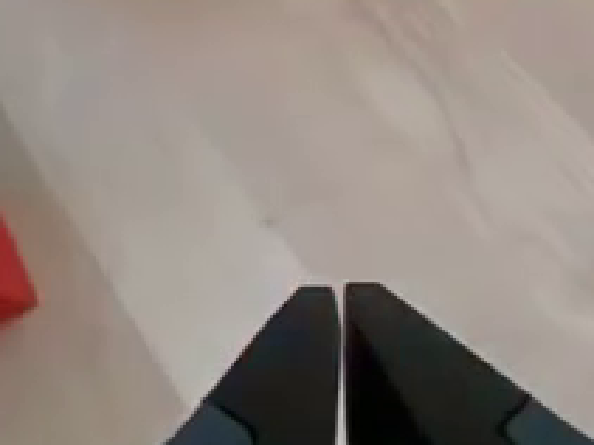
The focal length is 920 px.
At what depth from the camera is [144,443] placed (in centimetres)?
23.4

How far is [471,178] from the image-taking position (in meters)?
0.268

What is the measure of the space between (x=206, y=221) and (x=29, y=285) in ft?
0.171

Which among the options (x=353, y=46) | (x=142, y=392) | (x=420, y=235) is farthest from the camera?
(x=353, y=46)

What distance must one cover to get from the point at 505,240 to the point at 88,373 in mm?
120

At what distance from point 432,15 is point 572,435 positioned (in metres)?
0.237

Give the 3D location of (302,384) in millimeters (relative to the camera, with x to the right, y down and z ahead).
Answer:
(0, 13, 77)

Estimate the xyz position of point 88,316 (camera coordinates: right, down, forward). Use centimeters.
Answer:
(-5.7, 2.5, 24.6)

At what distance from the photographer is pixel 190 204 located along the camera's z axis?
0.261m

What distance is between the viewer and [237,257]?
0.836 ft

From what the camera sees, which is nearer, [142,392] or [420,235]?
[142,392]

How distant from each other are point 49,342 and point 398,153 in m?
0.113

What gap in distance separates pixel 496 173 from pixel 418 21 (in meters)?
0.058

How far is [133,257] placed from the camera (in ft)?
0.832

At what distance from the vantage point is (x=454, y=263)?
256 millimetres

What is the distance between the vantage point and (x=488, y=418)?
7.2cm

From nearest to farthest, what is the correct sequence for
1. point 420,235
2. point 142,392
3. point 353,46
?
1. point 142,392
2. point 420,235
3. point 353,46

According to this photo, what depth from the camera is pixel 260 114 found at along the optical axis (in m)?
0.274

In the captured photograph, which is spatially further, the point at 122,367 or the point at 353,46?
the point at 353,46

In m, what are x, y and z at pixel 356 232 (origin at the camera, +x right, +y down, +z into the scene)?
(0.016, 0.002, 0.259)

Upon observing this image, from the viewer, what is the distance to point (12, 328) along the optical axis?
24.4 centimetres

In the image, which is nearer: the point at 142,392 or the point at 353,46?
the point at 142,392
